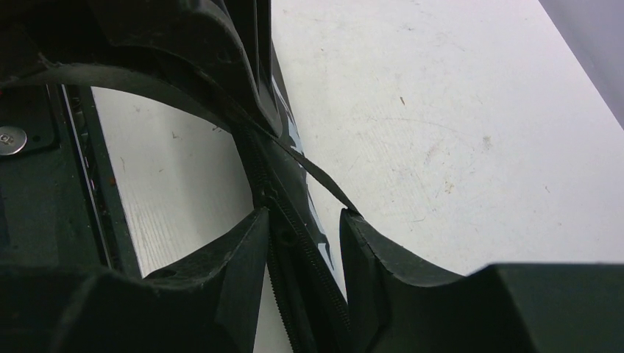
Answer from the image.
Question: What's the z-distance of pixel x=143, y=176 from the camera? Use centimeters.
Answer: 31.7

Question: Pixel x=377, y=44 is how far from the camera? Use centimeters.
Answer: 43.7

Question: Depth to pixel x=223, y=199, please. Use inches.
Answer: 12.9

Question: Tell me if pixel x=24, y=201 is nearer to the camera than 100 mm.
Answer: No.

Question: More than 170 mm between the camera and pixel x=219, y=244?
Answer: No.

